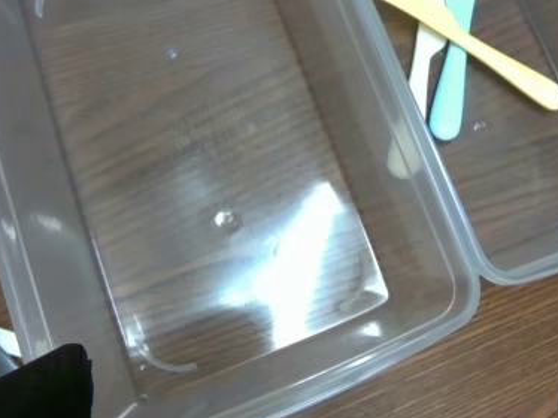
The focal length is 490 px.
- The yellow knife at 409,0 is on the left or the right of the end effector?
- Right
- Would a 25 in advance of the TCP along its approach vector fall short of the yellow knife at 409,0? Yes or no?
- No
